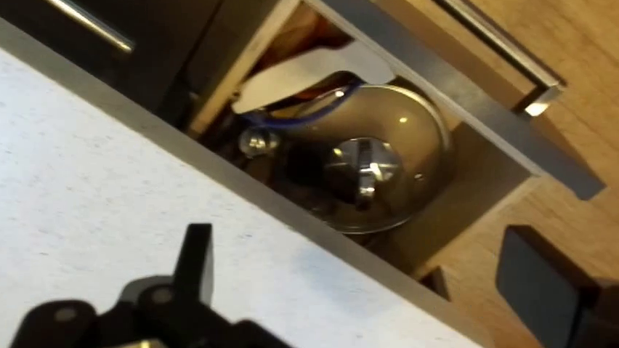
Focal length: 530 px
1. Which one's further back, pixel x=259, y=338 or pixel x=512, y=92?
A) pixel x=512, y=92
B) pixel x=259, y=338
A)
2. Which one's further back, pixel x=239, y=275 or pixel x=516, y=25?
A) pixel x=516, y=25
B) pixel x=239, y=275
A)
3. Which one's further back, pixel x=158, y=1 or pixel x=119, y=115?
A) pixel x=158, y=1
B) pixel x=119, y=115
A)
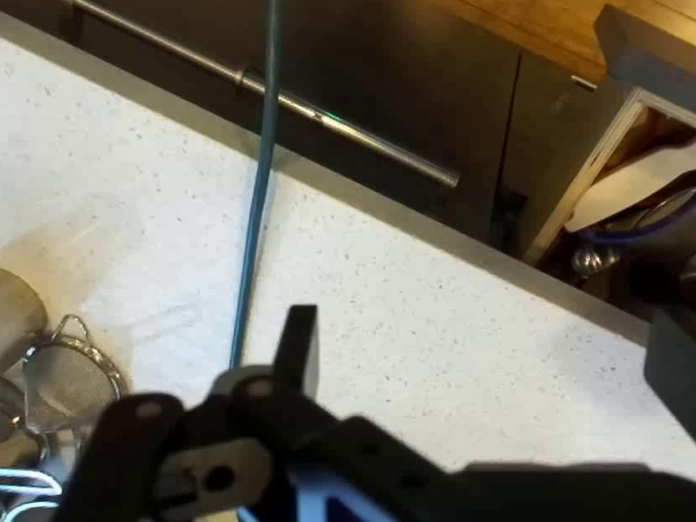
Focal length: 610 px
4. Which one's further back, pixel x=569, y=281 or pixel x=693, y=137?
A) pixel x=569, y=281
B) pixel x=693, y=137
A)
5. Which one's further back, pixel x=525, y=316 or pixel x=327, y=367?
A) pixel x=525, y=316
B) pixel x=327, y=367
B)
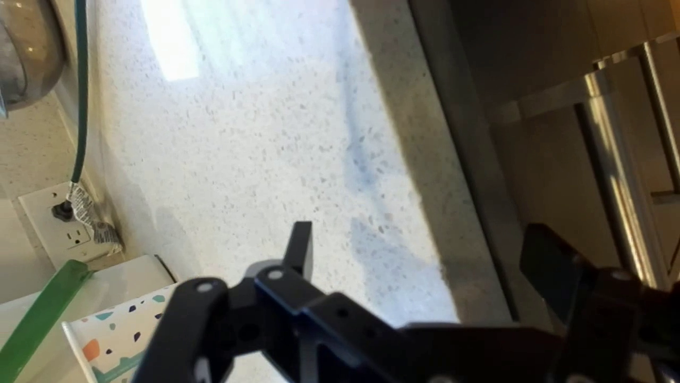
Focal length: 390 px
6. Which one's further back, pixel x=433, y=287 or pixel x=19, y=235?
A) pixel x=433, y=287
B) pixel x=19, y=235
B)
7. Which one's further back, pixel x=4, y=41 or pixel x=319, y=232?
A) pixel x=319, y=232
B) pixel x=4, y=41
B)
